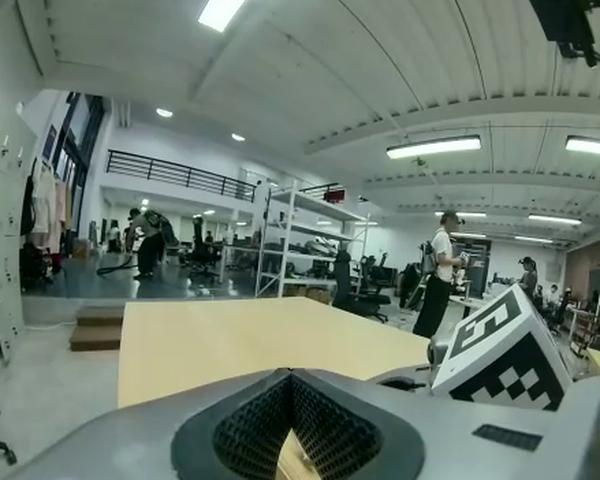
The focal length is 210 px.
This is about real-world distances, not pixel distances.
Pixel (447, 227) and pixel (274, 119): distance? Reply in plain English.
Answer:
Pixel (274, 119) lies at a distance from pixel (447, 227) of about 256.0cm.
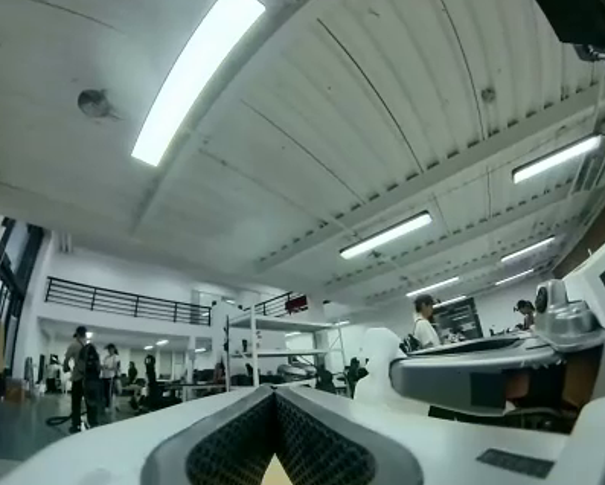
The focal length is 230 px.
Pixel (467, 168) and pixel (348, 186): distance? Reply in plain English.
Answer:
Pixel (348, 186) lies at a distance from pixel (467, 168) of about 119.8cm.
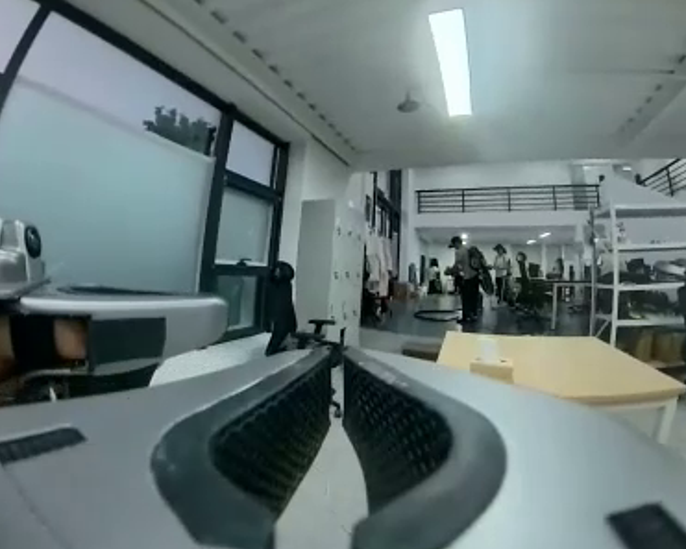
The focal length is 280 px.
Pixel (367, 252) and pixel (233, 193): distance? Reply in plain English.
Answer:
Pixel (233, 193) lies at a distance from pixel (367, 252) of about 215.6cm.
